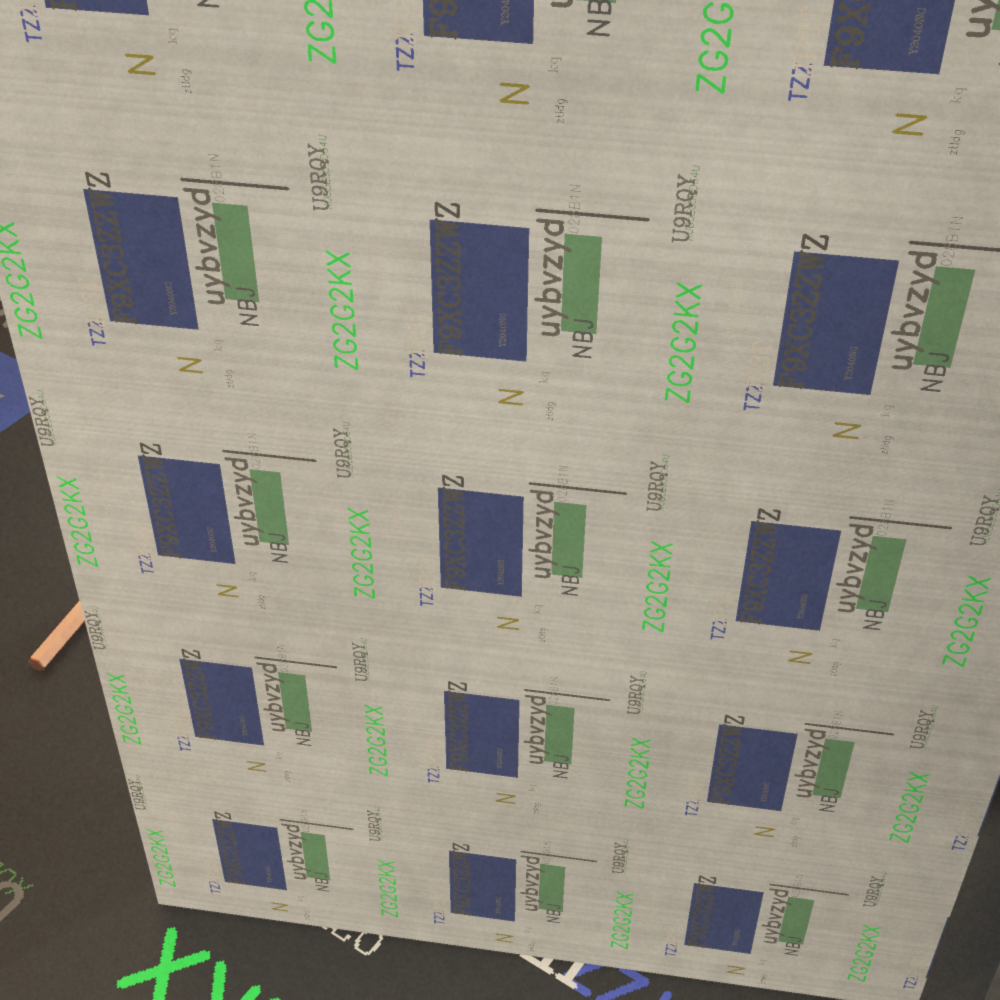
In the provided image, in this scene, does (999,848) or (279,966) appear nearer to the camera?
(279,966)

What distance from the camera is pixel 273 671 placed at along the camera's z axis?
1.138 ft

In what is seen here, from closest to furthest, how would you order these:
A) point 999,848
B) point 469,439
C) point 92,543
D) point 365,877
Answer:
point 469,439 → point 92,543 → point 365,877 → point 999,848

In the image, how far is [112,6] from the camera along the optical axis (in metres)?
0.24

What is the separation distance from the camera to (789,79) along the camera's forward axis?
23.3 centimetres

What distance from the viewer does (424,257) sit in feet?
0.87

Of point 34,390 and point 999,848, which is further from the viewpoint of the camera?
point 999,848

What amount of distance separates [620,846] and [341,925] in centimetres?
9.0

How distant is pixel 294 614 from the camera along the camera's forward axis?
333 mm

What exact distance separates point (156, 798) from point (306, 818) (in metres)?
0.04

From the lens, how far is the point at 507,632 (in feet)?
1.07

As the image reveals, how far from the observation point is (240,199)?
26.3 centimetres

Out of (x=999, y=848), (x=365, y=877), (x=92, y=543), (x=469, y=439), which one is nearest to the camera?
(x=469, y=439)

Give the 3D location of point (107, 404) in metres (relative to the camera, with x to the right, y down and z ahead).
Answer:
(-0.076, -0.019, 0.299)

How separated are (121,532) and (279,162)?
101 mm

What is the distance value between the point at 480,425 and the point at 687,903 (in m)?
0.16

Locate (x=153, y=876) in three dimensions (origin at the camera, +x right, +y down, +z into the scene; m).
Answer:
(-0.093, 0.101, 0.413)

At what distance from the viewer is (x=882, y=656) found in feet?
1.03

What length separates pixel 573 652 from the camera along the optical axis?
0.33m

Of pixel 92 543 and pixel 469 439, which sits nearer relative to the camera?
pixel 469 439

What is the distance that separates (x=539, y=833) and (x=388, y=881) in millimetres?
49

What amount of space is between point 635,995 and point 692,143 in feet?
0.81

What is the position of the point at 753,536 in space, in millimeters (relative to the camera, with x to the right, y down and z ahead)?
(49, 7, 297)
